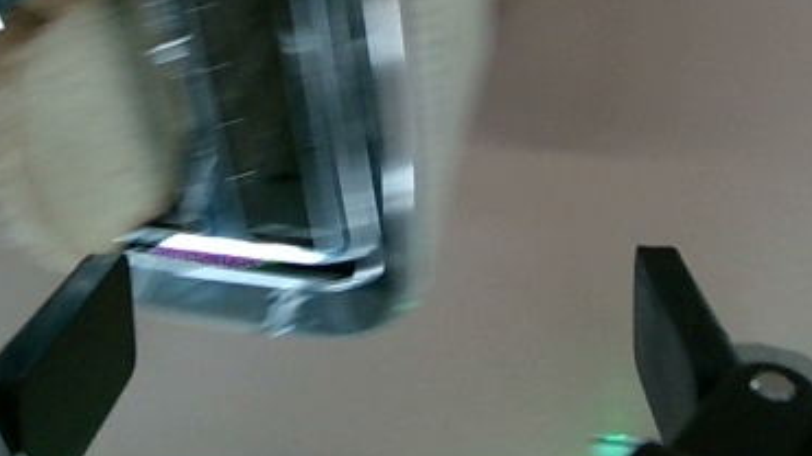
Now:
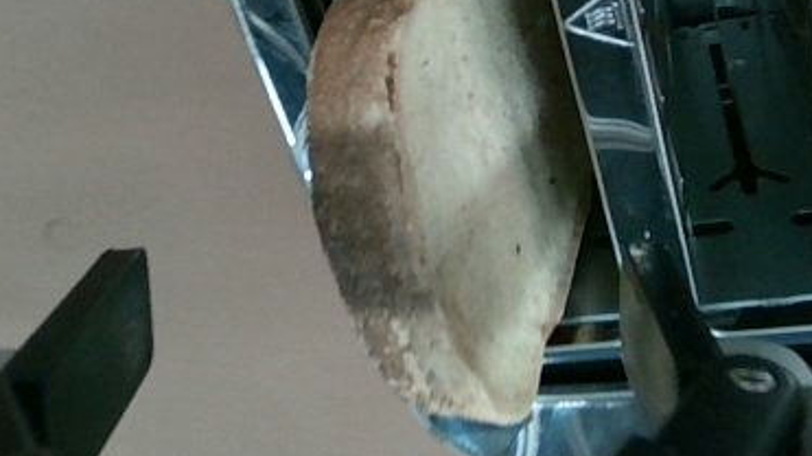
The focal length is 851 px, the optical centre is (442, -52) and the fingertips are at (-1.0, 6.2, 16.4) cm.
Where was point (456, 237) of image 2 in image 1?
[56, 162]
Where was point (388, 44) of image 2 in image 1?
[17, 54]
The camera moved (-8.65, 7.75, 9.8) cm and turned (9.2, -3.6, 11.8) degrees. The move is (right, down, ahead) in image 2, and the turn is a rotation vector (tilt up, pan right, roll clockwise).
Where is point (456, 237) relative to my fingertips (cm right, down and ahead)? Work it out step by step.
Match in image 1: (56, 162)
Lens distortion: small
With the camera's turn undone = (56, 162) rotated by (-9.2, 3.6, -11.8) degrees = (164, 380)
Shift in x = 164 − 456 = -292 px
Pixels from centre = 164 − 442 = -278 px
Depth = (focal length × move right − pixels from centre × move ahead) / shift = (851 × (-8.65) − (-278) × 9.8) / (-292) = (-7361.15 − (-2724.4)) / (-292) = -4636.75 / (-292) = 15.9 cm
Right of the camera = (x − centre x) × depth / focal length = (456 − 442) × 15.9 / 851 = 0.3 cm
Down from the camera = (y − centre y) × depth / focal length = (237 − (-52)) × 15.9 / 851 = 5.4 cm
Offset = (right, down, depth) − fingertips = (0.3, 5.4, 15.9) − (-1.0, 6.2, 16.4) = (1.3, -0.8, -0.5) cm
Between the fingers? yes
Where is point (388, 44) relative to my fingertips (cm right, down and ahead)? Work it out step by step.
Match in image 1: (17, 54)
Lens distortion: small
With the camera's turn undone = (17, 54) rotated by (-9.2, 3.6, -11.8) degrees = (110, 273)
Shift in x = 110 − 388 = -278 px
Pixels from centre = 110 − 442 = -332 px
Depth = (focal length × move right − pixels from centre × move ahead) / shift = (851 × (-8.65) − (-332) × 9.8) / (-278) = (-7361.15 − (-3253.6)) / (-278) = -4107.55 / (-278) = 14.8 cm
Right of the camera = (x − centre x) × depth / focal length = (388 − 442) × 14.8 / 851 = -0.9 cm
Down from the camera = (y − centre y) × depth / focal length = (44 − (-52)) × 14.8 / 851 = 1.7 cm
Offset = (right, down, depth) − fingertips = (-0.9, 1.7, 14.8) − (-1.0, 6.2, 16.4) = (0.1, -4.5, -1.6) cm
Between the fingers? no
